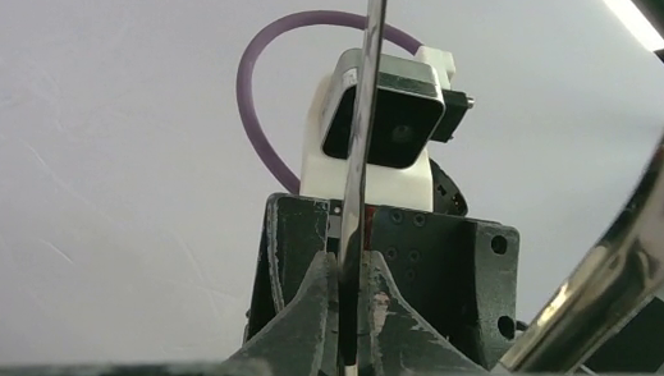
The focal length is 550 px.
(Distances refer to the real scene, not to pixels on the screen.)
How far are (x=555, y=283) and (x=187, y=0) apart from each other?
0.656 meters

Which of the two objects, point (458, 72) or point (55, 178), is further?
point (458, 72)

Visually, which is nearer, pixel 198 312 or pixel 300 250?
pixel 300 250

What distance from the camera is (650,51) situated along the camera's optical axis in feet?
2.666

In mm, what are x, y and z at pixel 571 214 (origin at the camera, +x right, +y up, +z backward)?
(361, -40, -816)

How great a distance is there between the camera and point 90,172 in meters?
0.697

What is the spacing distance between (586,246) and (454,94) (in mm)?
707

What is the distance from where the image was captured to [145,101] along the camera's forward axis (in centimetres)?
70.1

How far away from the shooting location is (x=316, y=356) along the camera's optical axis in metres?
0.080

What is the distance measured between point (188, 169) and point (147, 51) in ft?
0.504

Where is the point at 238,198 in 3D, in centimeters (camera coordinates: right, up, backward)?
(-12.2, -1.4, -73.2)

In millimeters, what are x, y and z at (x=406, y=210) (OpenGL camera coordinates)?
(30, -9, -222)

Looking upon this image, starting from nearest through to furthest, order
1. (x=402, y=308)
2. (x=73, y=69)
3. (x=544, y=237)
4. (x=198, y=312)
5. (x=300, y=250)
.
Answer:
(x=402, y=308)
(x=300, y=250)
(x=73, y=69)
(x=198, y=312)
(x=544, y=237)

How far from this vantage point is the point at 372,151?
0.236 metres

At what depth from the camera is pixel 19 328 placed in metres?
0.698

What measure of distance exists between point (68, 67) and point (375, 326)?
69.5 cm

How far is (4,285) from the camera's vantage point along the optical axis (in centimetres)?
69.1

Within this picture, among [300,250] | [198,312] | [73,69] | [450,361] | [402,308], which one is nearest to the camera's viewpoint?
[450,361]

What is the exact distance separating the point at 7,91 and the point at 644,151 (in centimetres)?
88.6

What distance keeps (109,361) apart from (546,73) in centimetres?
71.6

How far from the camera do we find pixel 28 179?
686mm

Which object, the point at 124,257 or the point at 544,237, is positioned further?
the point at 544,237

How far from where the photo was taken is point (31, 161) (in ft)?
2.245
